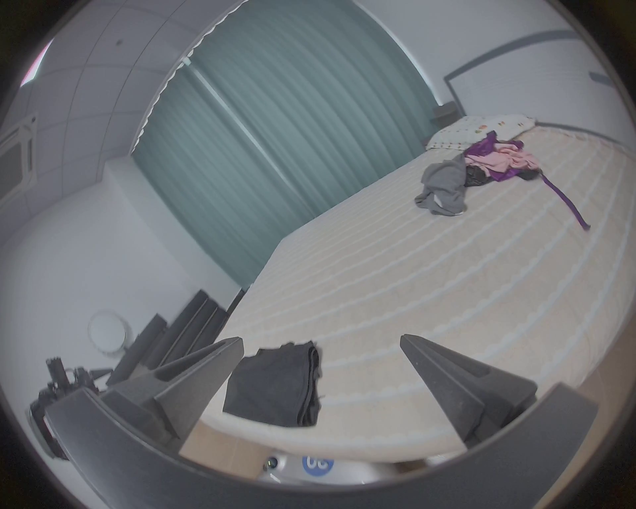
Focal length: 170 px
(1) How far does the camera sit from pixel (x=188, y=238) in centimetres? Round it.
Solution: 209 cm
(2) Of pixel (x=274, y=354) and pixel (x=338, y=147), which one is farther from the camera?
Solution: pixel (x=338, y=147)
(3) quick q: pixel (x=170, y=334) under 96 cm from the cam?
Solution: no
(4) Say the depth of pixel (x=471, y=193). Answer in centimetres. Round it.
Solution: 43 cm
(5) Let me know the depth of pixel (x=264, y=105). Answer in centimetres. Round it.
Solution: 126 cm
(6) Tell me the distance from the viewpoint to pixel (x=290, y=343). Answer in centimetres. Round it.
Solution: 43 cm
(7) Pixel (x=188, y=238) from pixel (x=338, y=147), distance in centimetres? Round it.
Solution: 227 cm
